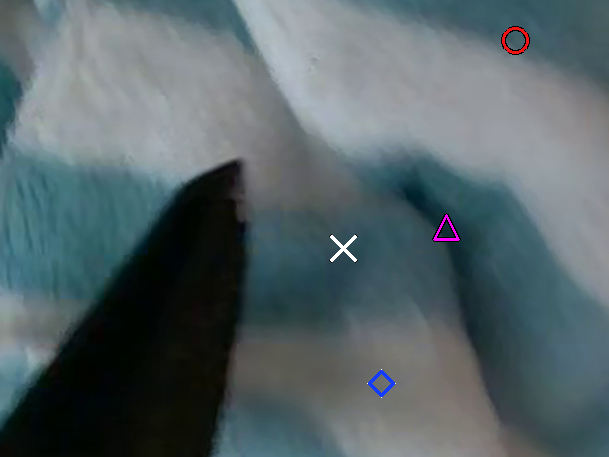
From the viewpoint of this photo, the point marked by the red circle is 5.9 inches away.
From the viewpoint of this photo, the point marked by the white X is 6.4 inches away.
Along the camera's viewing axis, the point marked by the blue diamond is 6.2 inches out.
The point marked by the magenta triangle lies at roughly 6.4 inches from the camera.
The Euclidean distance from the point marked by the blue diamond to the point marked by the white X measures 1.0 inches.
